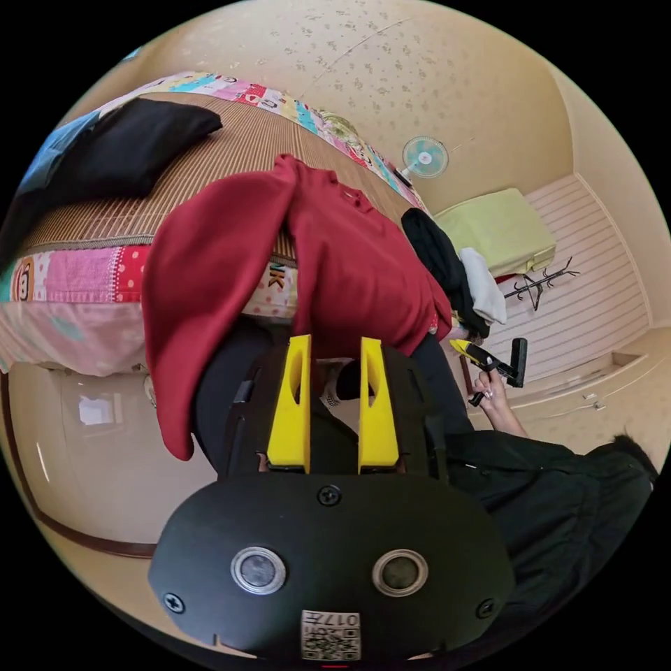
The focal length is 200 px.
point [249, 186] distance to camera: 0.178 meters.
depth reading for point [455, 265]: 0.689 meters.
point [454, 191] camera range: 1.614 meters.
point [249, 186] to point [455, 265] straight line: 0.785 meters.
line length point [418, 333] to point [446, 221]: 2.274 meters.
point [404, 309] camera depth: 0.442 meters.
